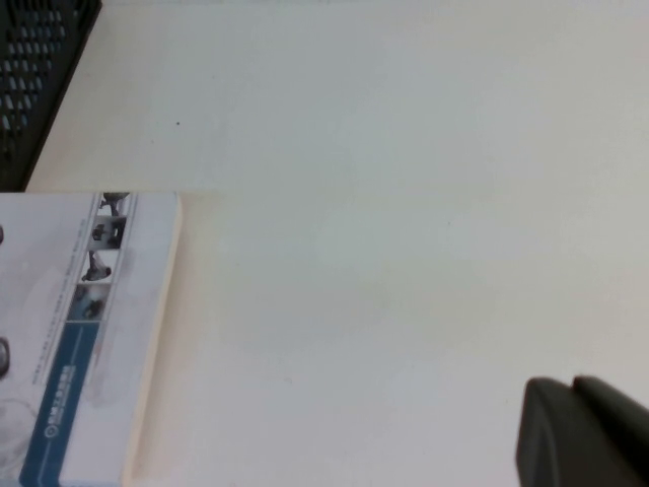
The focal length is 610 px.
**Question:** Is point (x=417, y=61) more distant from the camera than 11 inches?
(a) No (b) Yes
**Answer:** b

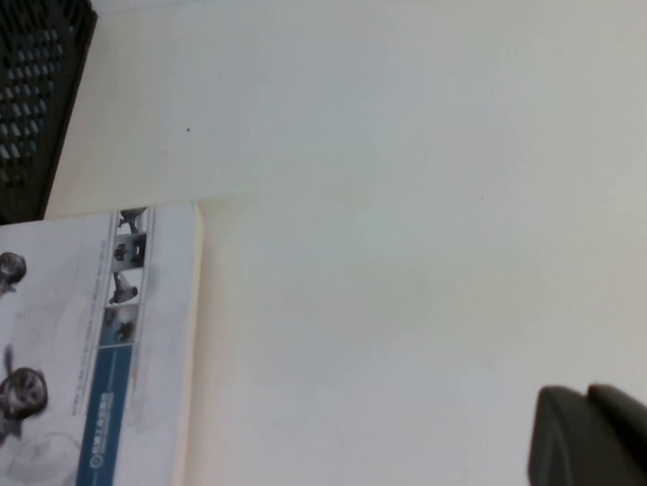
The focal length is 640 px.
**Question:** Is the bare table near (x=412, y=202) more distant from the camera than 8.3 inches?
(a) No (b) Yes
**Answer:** b

